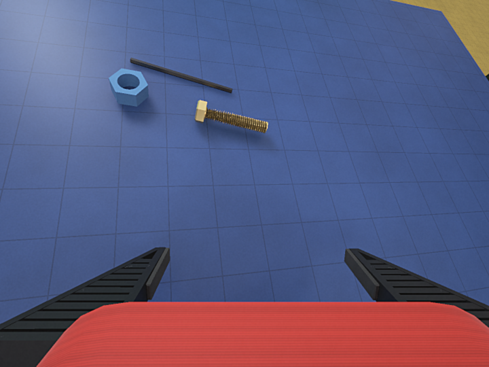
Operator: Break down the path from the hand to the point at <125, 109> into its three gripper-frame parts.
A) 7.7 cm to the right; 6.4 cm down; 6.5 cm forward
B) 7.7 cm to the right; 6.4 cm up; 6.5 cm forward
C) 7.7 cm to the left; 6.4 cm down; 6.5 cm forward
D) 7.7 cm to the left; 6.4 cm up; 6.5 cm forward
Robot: D
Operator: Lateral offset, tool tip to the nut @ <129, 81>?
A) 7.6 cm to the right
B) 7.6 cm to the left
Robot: B
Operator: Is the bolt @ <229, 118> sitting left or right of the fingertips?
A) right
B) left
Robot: B
